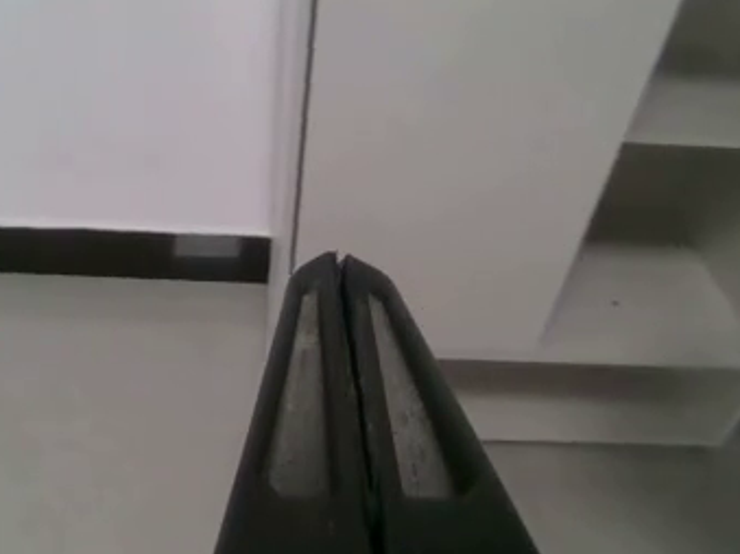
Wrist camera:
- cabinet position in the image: 503,105
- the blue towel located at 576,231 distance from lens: Not found
